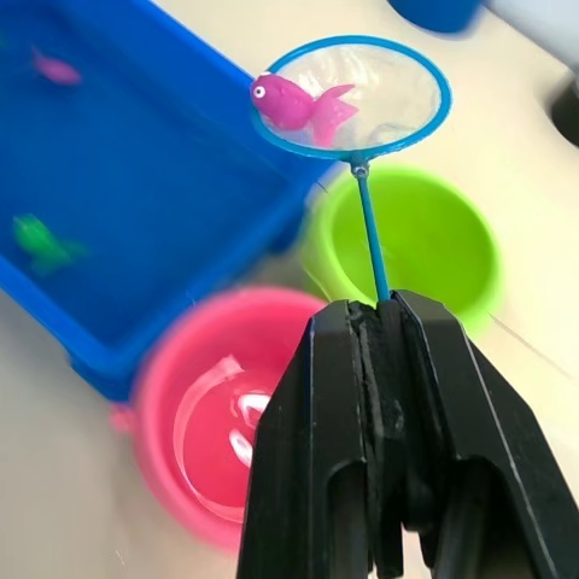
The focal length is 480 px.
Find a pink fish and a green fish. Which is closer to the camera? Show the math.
Pink fish: at (280, 99), depth ≈ 19.3 cm
Green fish: at (52, 253), depth ≈ 27.8 cm
Depths: 19.3 < 27.8
Answer: pink fish
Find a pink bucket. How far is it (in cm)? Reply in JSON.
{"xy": [208, 382], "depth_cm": 27.1}
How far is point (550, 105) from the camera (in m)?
0.526
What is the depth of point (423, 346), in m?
0.069
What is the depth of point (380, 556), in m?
0.065
